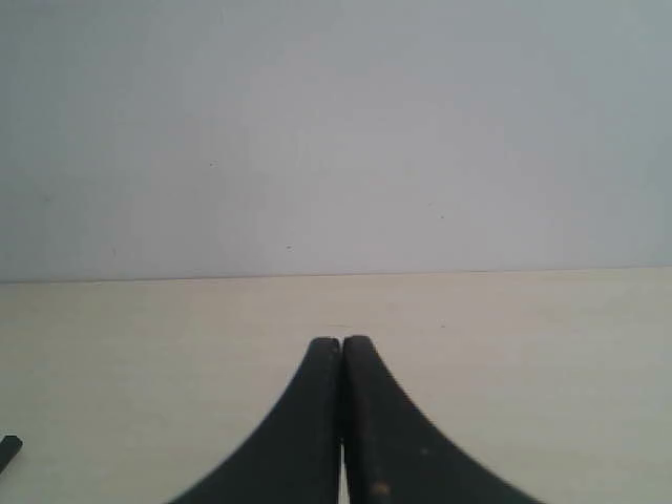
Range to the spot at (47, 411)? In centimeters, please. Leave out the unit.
43.3
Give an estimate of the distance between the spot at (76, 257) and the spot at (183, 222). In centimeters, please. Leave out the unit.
15.7
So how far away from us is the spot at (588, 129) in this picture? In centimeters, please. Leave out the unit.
63.3
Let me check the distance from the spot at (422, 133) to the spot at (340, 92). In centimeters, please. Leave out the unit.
11.2
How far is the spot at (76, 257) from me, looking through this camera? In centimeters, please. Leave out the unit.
69.8
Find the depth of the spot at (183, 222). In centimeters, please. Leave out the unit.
67.8
